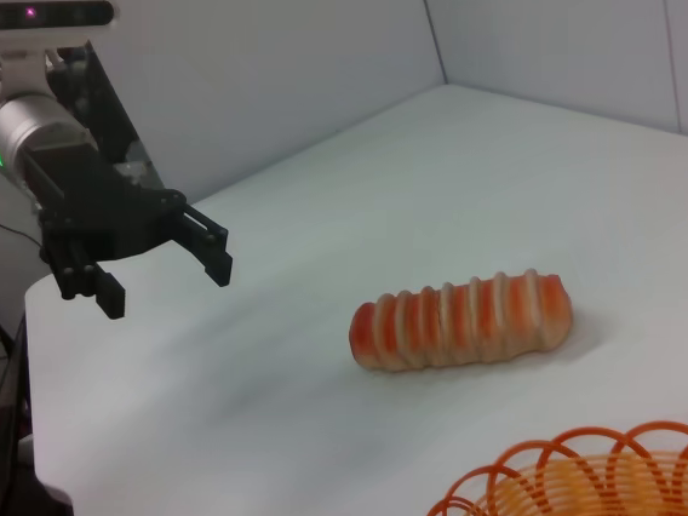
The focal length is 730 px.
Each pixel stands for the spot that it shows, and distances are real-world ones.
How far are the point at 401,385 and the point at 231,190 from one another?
51.9 centimetres

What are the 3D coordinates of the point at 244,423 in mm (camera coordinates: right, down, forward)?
(-70, 115, 509)

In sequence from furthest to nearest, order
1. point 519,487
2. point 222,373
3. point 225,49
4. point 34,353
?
point 225,49 > point 34,353 > point 222,373 > point 519,487

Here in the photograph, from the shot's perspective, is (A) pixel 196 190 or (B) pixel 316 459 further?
(A) pixel 196 190

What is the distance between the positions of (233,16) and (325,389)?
1.824 ft

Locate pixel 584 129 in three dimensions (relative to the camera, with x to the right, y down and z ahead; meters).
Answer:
(0.235, -0.126, 0.722)

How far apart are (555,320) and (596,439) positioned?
8.4cm

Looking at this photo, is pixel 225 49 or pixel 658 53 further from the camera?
pixel 225 49

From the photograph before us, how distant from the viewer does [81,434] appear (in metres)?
0.569

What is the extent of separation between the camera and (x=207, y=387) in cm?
56.5

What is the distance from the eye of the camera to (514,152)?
0.735 metres

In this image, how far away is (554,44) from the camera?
2.500 feet

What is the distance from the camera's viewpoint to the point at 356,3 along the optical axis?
940mm

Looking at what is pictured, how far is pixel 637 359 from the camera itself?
43.0 cm

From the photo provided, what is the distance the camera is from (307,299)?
628 mm

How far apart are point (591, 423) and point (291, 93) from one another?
66.6 cm

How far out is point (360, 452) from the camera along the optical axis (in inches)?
17.52

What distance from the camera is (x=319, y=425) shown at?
480 mm

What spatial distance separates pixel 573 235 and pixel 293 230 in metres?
0.299

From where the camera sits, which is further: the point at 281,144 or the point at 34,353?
the point at 281,144

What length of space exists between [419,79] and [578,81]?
29.7cm

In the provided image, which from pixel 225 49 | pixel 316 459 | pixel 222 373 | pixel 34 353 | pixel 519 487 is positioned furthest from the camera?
pixel 225 49

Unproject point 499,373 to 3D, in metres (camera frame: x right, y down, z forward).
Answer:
(0.098, 0.073, 0.461)
